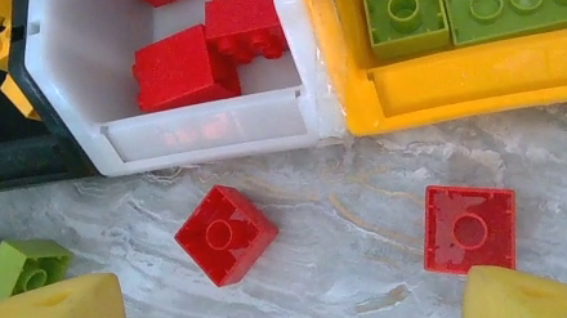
Suppose a calibration error shifted a marker from the square-set red brick at (468, 228) to the corner-on red brick at (224, 233). In which direction is the shift, right or left?
left
With x increasing rightward in the image, would sorting the list [the corner-on red brick at (224, 233), the square-set red brick at (468, 228)] by descending x leave it unchanged?
no
